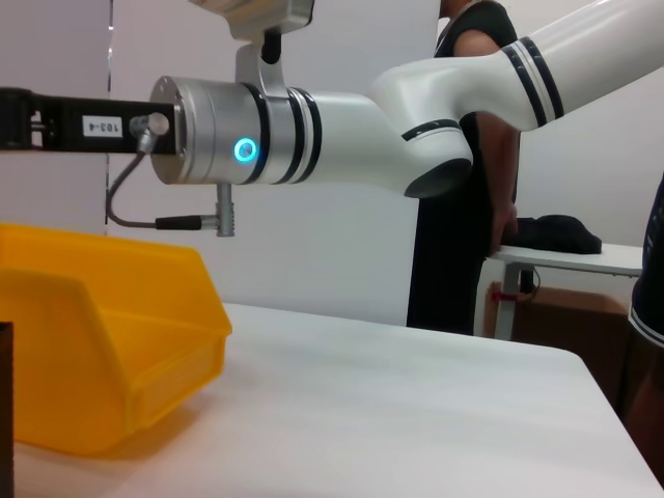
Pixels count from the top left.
1. Identify the one closer to the camera: the surface at [636, 362] or the surface at [61, 190]. Return JSON.
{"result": "surface at [61, 190]"}
2. How far does the camera sit from the surface at [214, 390], in centimeters? Return JSON.
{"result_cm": 54.1}
3. Depth-wise, how much farther is the surface at [644, 157] than the surface at [379, 221], in centimeters? Return JSON.
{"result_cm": 185.6}
4. Given the surface at [646, 145] and the surface at [289, 427], return the one farther from the camera. Return JSON.
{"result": "surface at [646, 145]"}
5. Using depth, how far is the surface at [289, 427] from the surface at [61, 190], in centimeters? Return JSON.
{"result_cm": 45.0}
6. What's the 3D distance the surface at [636, 362] to the surface at [379, 221], in centimeters? Return JSON.
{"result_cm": 186.5}
